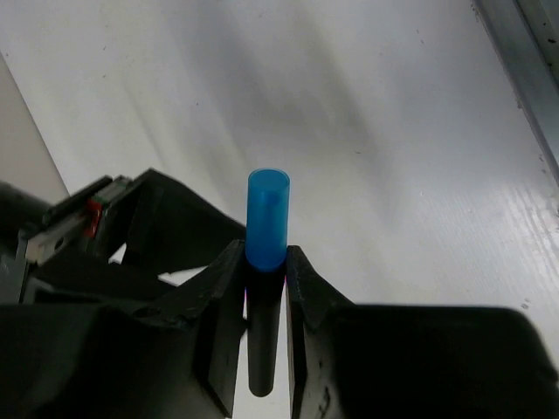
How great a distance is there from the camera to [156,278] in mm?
136

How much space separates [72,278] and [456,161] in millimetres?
230

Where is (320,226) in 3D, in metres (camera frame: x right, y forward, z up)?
(0.038, 0.317, -0.013)

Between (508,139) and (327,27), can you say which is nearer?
(508,139)

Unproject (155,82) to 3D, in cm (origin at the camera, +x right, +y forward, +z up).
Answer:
(-14.4, 39.6, 15.1)

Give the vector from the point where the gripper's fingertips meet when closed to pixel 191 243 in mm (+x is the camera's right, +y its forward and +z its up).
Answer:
(-46, 54, -2)

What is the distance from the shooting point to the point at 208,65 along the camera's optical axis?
339 millimetres

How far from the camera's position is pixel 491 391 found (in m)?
0.030

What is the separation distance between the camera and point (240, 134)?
0.341 metres

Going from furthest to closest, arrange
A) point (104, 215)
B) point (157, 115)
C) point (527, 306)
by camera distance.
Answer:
point (157, 115) > point (527, 306) > point (104, 215)

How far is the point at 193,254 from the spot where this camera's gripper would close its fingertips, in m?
0.073

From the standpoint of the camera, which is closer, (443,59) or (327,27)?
(443,59)

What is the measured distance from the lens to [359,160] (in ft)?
0.897

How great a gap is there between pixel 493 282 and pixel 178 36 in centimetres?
36.3

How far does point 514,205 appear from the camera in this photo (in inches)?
8.62

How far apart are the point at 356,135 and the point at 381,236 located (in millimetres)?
85

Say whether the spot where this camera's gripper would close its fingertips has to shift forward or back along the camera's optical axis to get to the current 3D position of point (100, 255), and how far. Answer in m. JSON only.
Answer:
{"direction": "forward", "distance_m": 0.029}

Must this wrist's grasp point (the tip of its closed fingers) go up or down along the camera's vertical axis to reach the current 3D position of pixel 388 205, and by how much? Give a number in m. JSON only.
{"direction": "up", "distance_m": 0.022}

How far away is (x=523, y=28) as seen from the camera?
0.191 metres

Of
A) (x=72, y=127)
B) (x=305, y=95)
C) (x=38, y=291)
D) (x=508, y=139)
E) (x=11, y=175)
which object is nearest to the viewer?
(x=38, y=291)

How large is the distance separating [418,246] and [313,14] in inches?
7.72

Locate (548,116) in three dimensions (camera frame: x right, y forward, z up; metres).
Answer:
(0.155, 0.196, 0.056)

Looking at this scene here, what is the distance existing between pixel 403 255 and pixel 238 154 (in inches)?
7.35

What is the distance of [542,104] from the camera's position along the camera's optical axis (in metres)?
0.196

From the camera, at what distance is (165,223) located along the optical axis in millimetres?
201

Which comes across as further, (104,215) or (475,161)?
(475,161)

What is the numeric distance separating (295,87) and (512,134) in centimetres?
16.2
